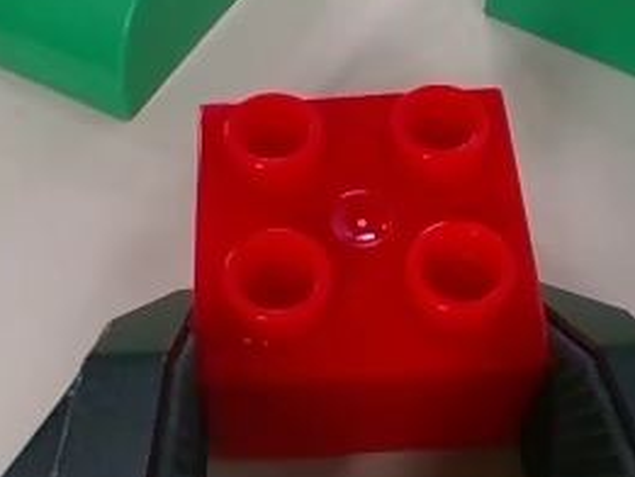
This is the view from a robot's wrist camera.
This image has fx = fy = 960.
> Could you estimate how far the red block located at (x=368, y=268) is from the camera?
(1) 1 inch
(2) 2 inches
(3) 7 inches
(4) 3 inches
4
> How far from the camera would you say point (x=361, y=366) is?
(1) 5 inches
(2) 3 inches
2
> Give me the depth of point (x=176, y=444).
(1) 1 inch
(2) 2 inches
(3) 3 inches
3
> How far from the camera would you say point (x=108, y=405) is?
(1) 3 inches
(2) 2 inches
(3) 5 inches
(4) 1 inch
1
